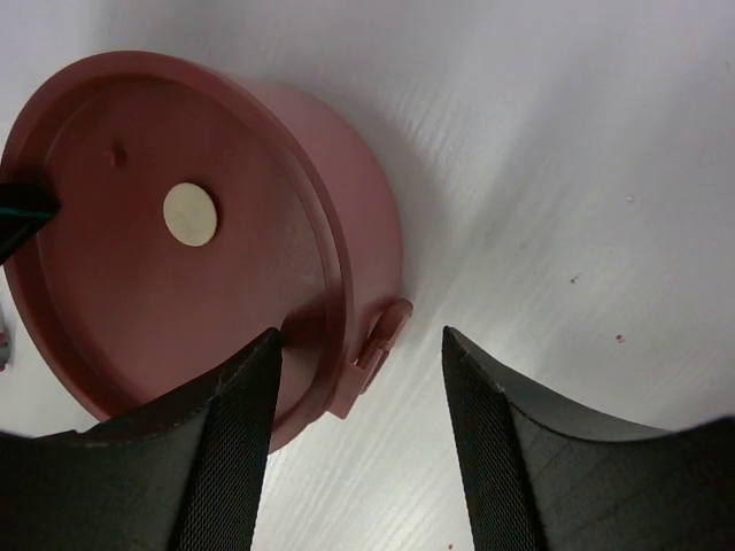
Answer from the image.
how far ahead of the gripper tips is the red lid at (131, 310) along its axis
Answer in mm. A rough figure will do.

20 mm

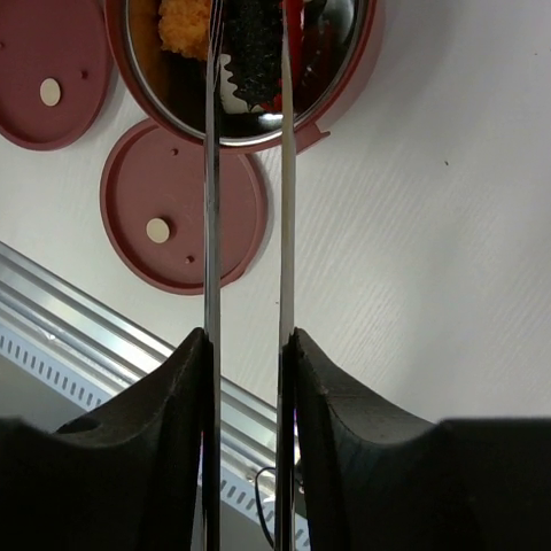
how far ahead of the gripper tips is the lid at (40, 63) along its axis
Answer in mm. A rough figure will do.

290 mm

